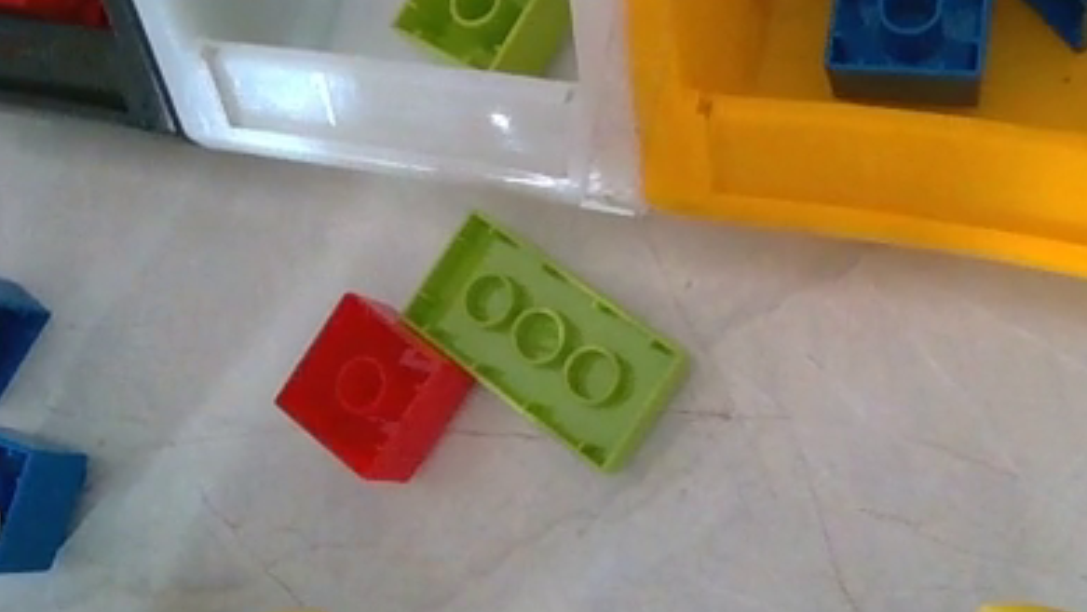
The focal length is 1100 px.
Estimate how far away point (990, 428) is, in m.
0.227
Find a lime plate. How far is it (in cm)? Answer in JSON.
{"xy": [549, 342], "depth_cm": 25.3}
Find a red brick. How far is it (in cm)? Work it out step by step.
Location: (373, 384)
Edges: (312, 342), (438, 445)
Size in the image = √((438 − 312)² + (445 − 342)²) = 163 px
Actual size ≈ 3.8 cm
Distance from the camera = focal length × actual size ÷ size in the image = 1100 × 3.8 ÷ 163 = 25.6 cm
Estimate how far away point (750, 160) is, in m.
0.212
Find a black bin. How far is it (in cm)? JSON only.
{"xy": [6, 62], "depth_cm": 28.8}
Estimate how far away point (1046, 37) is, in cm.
23.8
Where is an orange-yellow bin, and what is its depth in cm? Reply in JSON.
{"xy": [982, 177], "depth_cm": 19.8}
